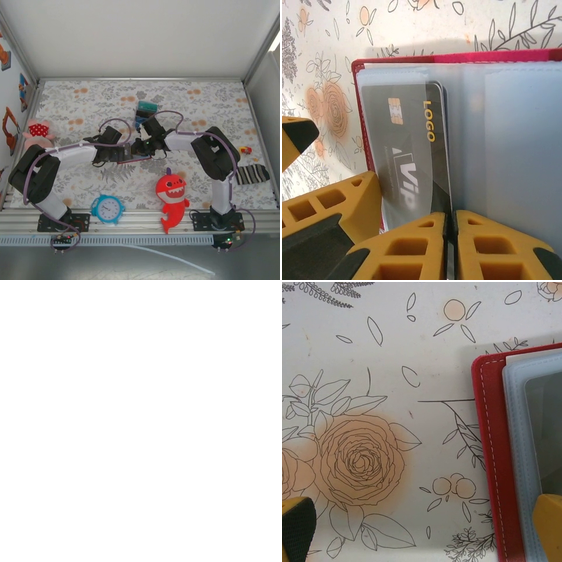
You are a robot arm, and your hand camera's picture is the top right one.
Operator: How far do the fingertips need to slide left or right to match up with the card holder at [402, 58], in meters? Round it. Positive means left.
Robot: +0.02
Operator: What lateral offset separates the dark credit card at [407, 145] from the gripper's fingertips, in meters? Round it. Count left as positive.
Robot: +0.02
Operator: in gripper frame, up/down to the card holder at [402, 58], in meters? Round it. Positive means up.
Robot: +0.06
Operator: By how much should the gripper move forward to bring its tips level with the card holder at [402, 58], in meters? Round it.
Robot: 0.04
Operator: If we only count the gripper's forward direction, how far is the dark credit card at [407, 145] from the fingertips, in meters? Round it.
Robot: 0.02
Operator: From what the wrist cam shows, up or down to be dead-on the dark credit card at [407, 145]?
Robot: up
